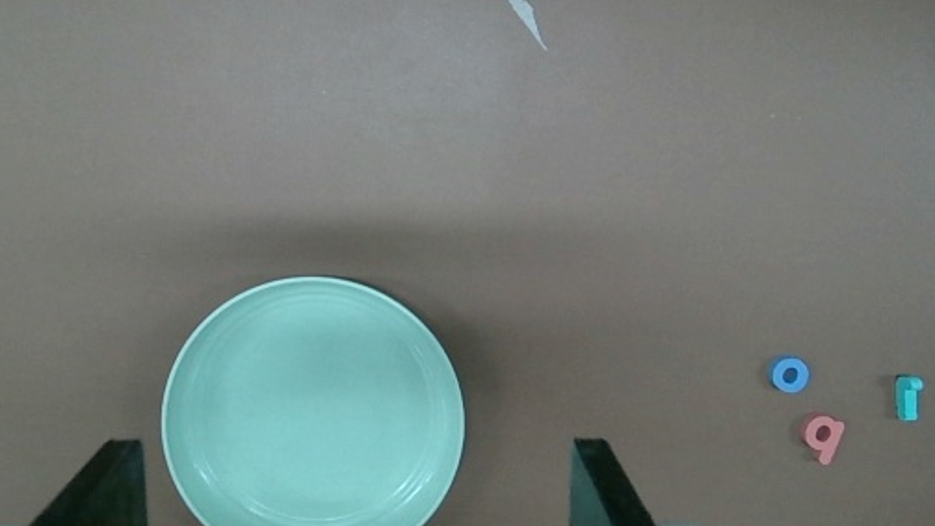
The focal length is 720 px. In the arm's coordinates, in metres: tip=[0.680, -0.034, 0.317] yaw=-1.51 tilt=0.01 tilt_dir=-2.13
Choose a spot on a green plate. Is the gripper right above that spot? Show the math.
Green plate: pixel (315, 417)
Going straight down, the gripper lands at: (388, 230)
Offset right in the picture ≈ -0.054 m
Offset up in the picture ≈ -0.126 m
Picture right, in the arm's axes = (cos(yaw), sin(yaw)) = (cos(-1.51), sin(-1.51)) = (0.061, -0.998)
Picture up, in the arm's axes = (-sin(yaw), cos(yaw)) = (0.998, 0.061)
Move = offset right × picture right + offset up × picture up = -0.054 × (0.061, -0.998) + (-0.126) × (0.998, 0.061) = (-0.129, 0.046) m
Goal = tip + move = (0.680, -0.034) + (-0.129, 0.046) = (0.551, 0.012) m
Distance to move = √((-0.129)² + 0.046²) = 0.137 m
Lined up (within 0.02 m)? 0.137 ≥ 0.02, so no
